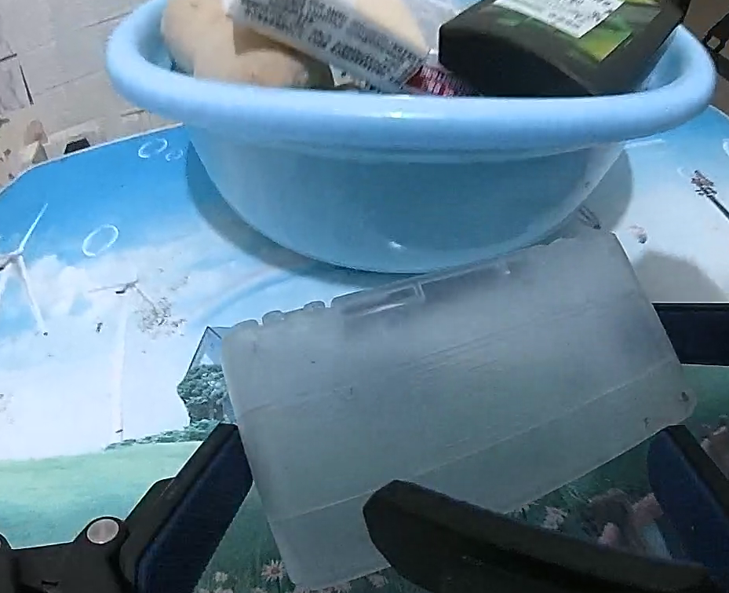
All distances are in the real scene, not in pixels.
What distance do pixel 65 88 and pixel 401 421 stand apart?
0.79 meters

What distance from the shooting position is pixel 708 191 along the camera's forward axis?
0.23m

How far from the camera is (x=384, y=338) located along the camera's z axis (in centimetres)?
10.7

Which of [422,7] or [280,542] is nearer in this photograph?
[280,542]

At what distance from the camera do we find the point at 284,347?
10.5cm

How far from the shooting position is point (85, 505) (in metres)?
0.14

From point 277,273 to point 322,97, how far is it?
0.11 metres

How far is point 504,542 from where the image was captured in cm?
5.2

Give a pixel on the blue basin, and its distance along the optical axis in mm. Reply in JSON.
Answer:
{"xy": [407, 188], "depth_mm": 134}

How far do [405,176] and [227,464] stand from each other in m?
0.09

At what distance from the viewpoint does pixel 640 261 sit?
196 millimetres

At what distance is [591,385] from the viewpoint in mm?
104

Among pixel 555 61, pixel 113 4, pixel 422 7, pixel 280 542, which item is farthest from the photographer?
pixel 113 4

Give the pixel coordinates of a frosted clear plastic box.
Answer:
[453, 385]

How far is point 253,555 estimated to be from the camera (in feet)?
0.41

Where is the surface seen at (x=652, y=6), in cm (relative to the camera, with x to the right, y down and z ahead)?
(10.3, -11.1, 13.3)

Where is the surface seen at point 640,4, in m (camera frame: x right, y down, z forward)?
(0.098, -0.111, 0.134)

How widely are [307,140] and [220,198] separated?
147mm

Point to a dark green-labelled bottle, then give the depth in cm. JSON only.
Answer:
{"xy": [556, 31], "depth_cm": 12.5}

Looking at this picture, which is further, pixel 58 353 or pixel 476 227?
pixel 58 353
